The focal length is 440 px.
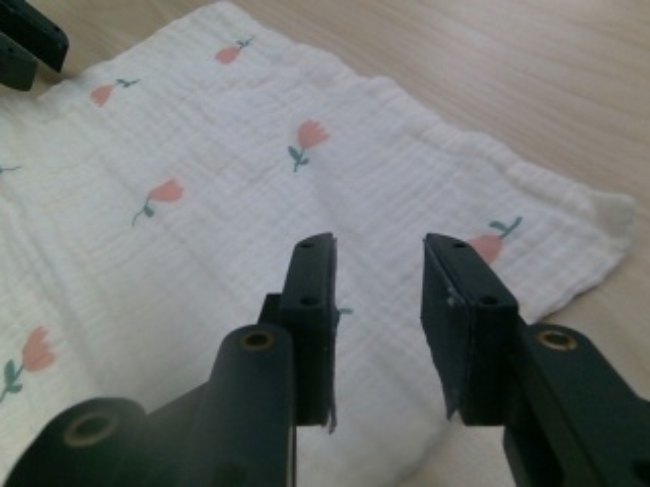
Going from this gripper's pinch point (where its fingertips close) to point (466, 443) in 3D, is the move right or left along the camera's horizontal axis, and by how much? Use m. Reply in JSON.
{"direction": "right", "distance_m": 0.029}

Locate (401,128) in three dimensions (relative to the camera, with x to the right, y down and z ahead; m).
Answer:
(0.035, -0.053, 0.203)

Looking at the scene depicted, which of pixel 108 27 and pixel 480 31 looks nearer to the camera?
pixel 480 31

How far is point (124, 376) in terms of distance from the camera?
0.519 ft

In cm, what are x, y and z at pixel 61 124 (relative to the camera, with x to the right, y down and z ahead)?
(-14.6, -6.6, 24.8)

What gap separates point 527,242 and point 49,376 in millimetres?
182

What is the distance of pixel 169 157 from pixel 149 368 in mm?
106

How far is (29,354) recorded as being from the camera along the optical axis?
0.170 meters

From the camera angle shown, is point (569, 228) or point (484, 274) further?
point (569, 228)

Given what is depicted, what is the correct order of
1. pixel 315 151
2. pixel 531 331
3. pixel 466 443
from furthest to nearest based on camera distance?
pixel 315 151 > pixel 466 443 > pixel 531 331

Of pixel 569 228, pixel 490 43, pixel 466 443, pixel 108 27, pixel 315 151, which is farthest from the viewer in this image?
pixel 108 27

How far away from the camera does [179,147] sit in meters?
0.220

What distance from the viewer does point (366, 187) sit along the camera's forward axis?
0.187m

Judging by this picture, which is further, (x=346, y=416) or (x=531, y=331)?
(x=346, y=416)

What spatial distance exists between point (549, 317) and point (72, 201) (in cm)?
21.1

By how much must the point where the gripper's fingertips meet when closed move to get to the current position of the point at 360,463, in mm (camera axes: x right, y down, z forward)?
(-2, 57, 18)

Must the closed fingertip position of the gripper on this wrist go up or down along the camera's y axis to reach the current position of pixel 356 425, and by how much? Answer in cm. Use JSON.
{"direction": "down", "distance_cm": 4.8}

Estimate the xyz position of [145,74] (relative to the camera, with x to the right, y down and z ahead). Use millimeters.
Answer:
(-105, -100, 261)

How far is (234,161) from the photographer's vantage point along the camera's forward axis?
0.208 metres

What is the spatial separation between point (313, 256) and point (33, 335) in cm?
13.9

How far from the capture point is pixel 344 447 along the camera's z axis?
0.133m

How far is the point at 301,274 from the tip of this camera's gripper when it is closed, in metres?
0.029

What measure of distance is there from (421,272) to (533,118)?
3.72 inches

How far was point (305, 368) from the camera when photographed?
0.078 metres

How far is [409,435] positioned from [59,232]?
0.173m

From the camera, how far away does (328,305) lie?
0.263 feet

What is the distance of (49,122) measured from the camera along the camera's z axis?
251mm
